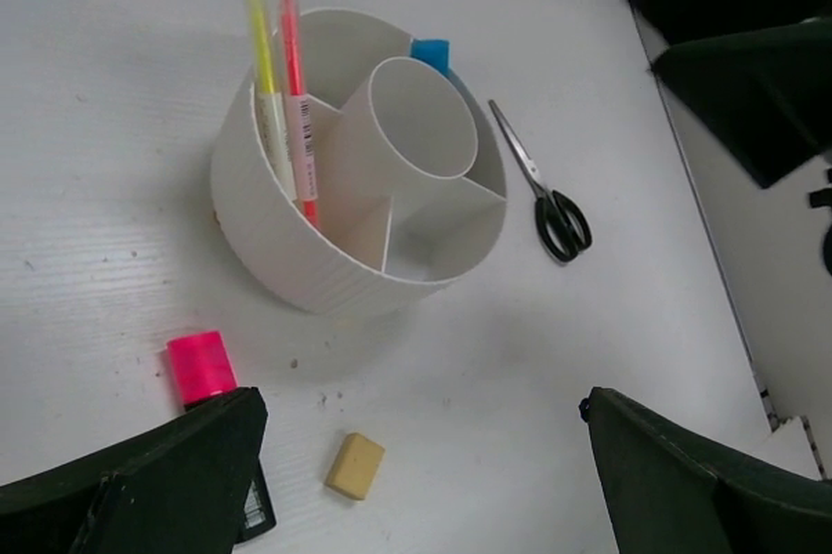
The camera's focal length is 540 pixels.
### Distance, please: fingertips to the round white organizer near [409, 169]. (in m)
0.127 m

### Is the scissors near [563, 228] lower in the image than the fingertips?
no

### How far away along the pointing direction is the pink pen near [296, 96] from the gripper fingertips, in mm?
146 mm

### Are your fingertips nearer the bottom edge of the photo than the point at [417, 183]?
yes

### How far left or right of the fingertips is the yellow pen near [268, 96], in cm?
left 6.9 cm

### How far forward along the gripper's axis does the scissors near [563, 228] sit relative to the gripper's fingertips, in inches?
11.7 in

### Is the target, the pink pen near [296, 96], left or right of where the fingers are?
left

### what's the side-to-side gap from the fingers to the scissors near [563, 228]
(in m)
right 0.111 m

